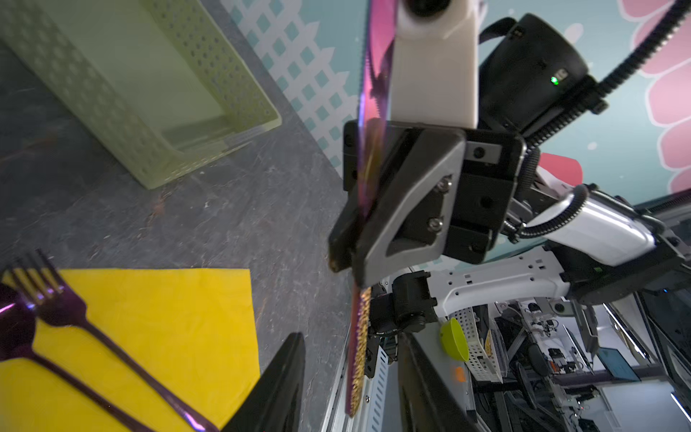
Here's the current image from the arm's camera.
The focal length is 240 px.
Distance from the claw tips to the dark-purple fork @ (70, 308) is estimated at ten inches.
